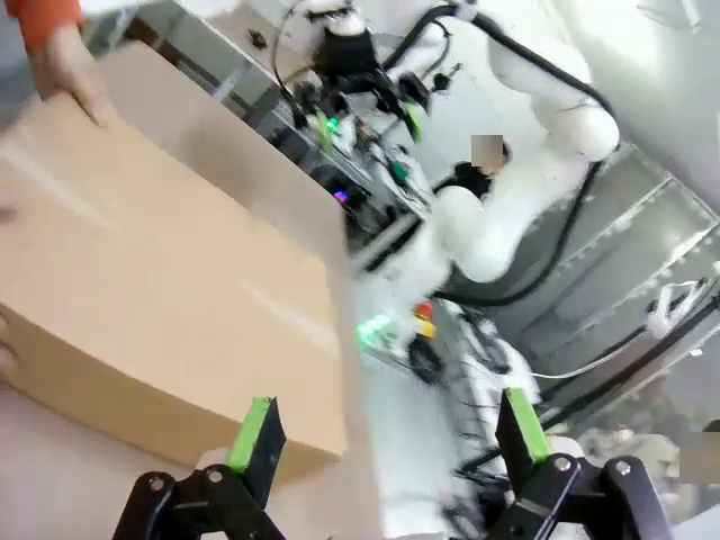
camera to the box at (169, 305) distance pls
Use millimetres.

Roughly 268 millimetres.

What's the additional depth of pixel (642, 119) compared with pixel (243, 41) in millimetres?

Roughly 1088 millimetres.

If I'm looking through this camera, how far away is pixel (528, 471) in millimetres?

Roughly 95 millimetres.

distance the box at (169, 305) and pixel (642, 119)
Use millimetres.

Roughly 3597 millimetres.

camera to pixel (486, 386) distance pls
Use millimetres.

Roughly 1040 millimetres.

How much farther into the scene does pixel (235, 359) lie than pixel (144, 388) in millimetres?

Roughly 65 millimetres.

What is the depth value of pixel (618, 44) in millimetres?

Roughly 2109 millimetres.

